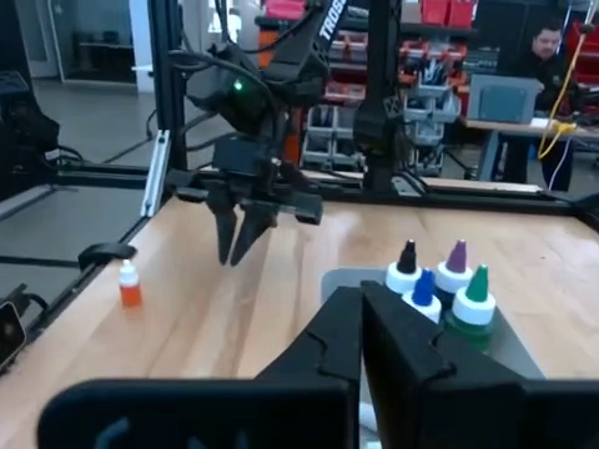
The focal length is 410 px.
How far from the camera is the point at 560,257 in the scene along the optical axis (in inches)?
22.10

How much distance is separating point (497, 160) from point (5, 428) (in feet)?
8.93

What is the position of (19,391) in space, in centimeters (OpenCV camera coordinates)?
(-21.6, 12.9, 32.1)

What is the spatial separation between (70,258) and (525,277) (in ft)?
7.16

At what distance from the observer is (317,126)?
91.75 inches

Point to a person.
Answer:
(539, 56)

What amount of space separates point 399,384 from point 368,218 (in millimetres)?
599

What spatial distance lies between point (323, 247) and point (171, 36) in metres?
0.40

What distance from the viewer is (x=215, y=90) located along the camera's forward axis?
42.8 centimetres

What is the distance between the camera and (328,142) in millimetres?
2307

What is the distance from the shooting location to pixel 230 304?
0.43m

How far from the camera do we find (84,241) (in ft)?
7.56

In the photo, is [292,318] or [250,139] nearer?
[292,318]

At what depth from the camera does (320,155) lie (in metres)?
2.33

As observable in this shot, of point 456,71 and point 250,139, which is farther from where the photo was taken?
point 456,71

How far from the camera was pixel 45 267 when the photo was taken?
2029 millimetres

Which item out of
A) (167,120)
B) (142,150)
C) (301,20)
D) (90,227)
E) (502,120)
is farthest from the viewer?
(142,150)

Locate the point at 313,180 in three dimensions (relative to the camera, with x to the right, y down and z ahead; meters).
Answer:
(0.028, -0.082, 0.755)
